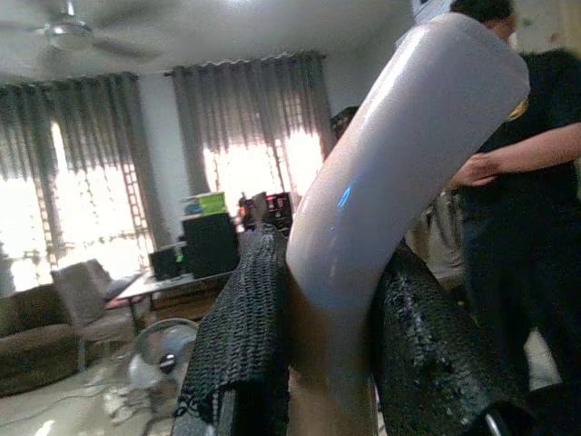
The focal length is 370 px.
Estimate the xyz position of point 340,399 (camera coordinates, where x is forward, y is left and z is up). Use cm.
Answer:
(8.2, -1.1, -4.1)

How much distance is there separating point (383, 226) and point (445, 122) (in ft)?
0.075

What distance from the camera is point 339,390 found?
0.080 meters

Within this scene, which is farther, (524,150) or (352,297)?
(524,150)

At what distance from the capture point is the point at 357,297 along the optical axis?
73mm

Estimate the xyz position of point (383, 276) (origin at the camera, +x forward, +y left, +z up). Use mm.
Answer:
(73, -18, -12)

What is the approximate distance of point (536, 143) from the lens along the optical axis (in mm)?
927

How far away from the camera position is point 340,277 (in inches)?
2.84

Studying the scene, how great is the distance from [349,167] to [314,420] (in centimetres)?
6.0

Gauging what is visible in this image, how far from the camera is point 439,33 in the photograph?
0.225 ft

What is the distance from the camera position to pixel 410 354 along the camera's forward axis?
0.195ft

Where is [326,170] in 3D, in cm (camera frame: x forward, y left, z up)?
(7.8, -0.7, 0.9)

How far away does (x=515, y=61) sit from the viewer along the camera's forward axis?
70 millimetres

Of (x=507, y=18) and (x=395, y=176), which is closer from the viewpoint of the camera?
(x=395, y=176)

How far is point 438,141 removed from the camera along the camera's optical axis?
0.229 ft

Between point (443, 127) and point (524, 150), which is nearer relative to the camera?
point (443, 127)

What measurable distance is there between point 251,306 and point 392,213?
0.105 feet

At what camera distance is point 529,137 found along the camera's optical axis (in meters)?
0.952
